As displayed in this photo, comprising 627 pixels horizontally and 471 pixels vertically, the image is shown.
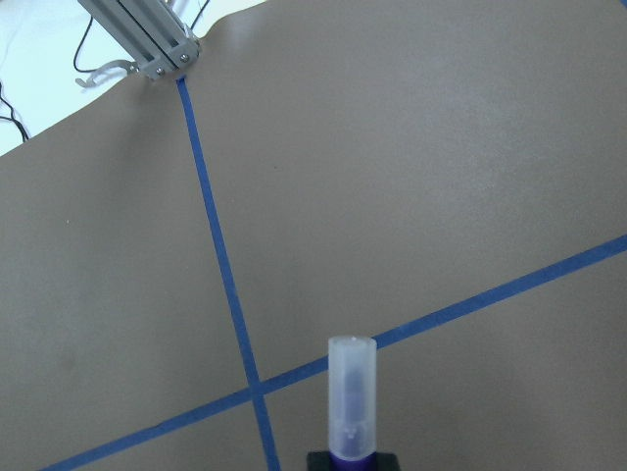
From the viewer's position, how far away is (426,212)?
360 millimetres

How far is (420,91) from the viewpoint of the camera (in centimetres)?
40.2

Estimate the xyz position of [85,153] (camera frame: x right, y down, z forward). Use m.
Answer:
(-0.268, -0.094, 0.530)

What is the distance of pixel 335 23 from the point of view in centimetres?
46.6

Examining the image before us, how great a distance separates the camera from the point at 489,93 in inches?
14.86

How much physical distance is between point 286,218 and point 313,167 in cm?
5.4

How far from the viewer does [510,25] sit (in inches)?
15.49

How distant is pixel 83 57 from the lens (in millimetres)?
790

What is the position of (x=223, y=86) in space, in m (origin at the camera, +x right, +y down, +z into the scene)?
(-0.097, -0.159, 0.489)

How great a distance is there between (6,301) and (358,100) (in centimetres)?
42.9

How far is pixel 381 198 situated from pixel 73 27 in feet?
2.510

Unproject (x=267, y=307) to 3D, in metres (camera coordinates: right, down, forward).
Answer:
(-0.038, 0.062, 0.378)

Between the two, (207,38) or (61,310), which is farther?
(207,38)

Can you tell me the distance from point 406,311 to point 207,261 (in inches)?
7.37

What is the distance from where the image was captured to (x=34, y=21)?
2.931ft

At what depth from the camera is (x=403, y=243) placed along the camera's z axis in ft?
1.173

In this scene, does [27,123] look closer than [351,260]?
No

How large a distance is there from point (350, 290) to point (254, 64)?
276 millimetres

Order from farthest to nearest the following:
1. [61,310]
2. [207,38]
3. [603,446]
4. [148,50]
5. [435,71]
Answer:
[207,38]
[148,50]
[61,310]
[435,71]
[603,446]

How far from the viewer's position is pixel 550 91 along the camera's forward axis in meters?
0.360

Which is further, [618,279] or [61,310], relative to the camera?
[61,310]

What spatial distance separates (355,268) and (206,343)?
143 mm

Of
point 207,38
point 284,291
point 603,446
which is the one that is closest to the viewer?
point 603,446
